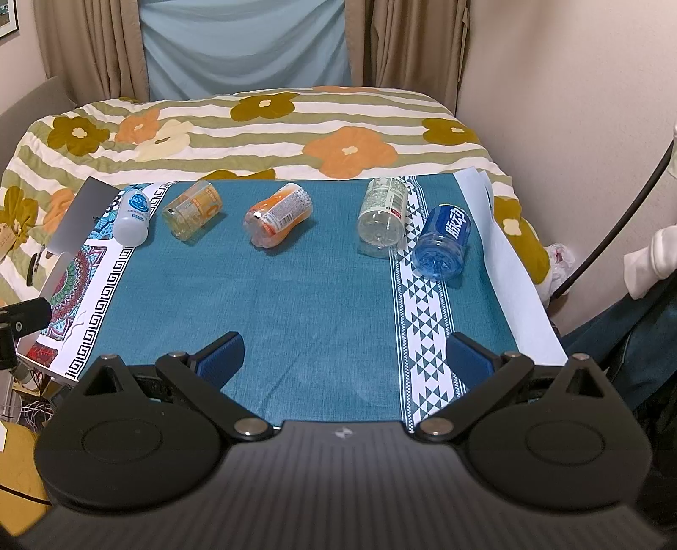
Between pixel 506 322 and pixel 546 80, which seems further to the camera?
pixel 546 80

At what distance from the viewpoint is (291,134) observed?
994 mm

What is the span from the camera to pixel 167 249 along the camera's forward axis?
0.424m

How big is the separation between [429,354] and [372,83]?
1.527 meters

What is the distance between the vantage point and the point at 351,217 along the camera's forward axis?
0.471 metres

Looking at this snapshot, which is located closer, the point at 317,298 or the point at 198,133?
the point at 317,298

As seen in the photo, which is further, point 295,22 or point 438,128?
point 295,22

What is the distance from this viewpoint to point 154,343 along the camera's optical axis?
1.071ft

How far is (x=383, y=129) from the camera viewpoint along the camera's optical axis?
1.025 m

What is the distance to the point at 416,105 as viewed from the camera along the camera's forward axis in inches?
47.13

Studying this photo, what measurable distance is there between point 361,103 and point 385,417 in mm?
1166

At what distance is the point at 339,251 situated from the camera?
42.7cm

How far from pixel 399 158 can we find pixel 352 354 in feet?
2.377

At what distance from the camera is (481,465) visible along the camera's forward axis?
42 millimetres

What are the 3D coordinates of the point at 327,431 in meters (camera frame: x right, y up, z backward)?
(-0.003, -0.034, -0.055)

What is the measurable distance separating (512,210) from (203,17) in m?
1.635

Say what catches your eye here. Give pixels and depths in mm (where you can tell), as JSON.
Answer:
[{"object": "black cable", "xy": [615, 229]}, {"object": "wall", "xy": [571, 105], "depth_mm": 643}]

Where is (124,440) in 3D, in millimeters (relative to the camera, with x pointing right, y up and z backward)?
(-43, -35, -43)
